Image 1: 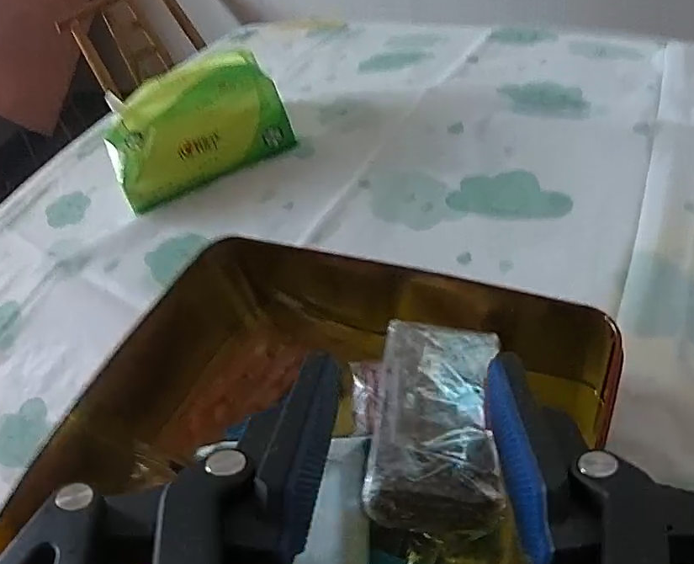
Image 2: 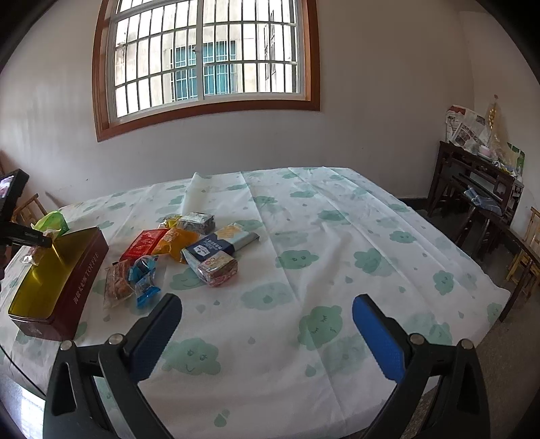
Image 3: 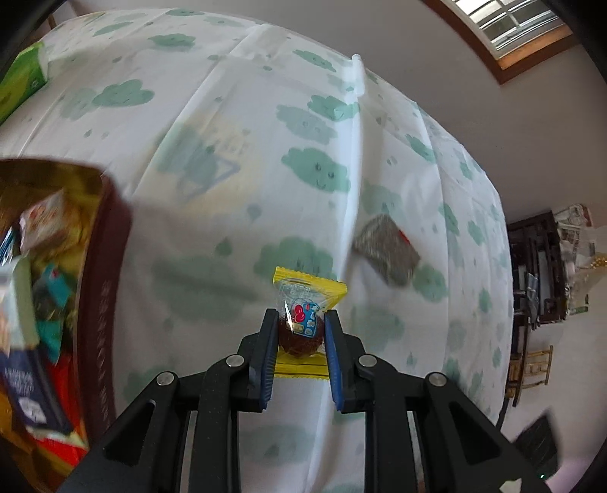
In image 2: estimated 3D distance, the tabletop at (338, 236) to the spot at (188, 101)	52.7 in
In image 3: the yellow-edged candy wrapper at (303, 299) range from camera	4.8 in
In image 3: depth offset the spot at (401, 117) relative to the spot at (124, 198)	6.9 in
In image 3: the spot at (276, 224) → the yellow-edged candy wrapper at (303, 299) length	2.8 in
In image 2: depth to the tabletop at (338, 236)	14.2 in
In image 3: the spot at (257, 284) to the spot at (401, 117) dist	13.3 in
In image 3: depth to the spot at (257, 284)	6.2 in
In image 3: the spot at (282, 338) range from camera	4.5 in
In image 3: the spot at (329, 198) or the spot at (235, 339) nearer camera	the spot at (235, 339)
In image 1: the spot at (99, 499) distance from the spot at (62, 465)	5.0 in
